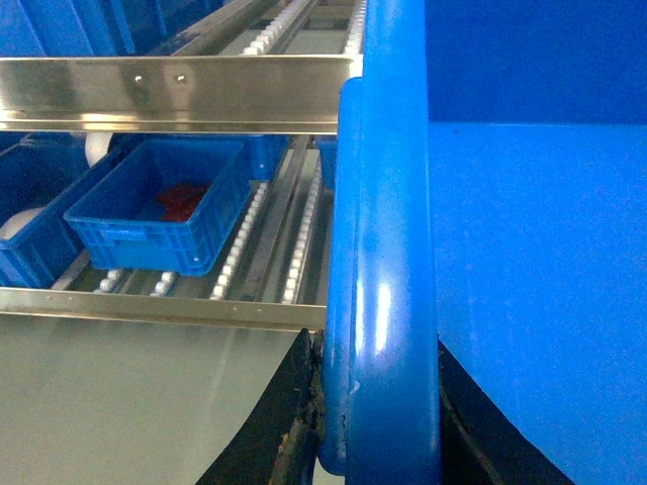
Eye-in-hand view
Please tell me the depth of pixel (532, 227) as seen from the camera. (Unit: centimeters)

25.8

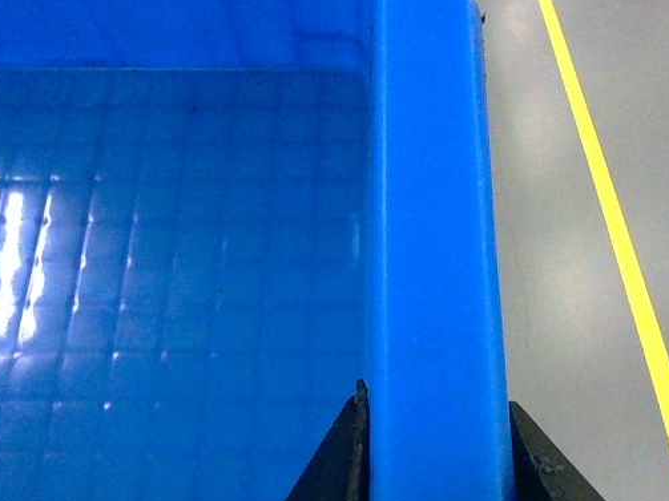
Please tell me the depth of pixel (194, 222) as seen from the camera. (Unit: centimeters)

25.5

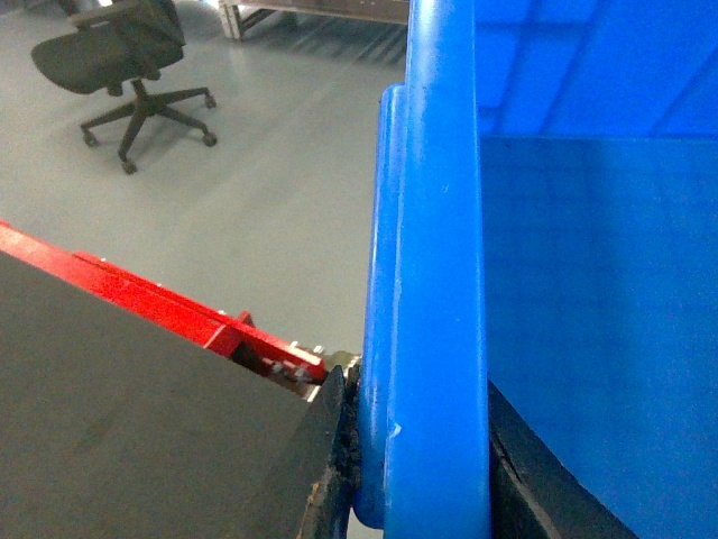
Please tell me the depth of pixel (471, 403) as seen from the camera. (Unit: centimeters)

7.1

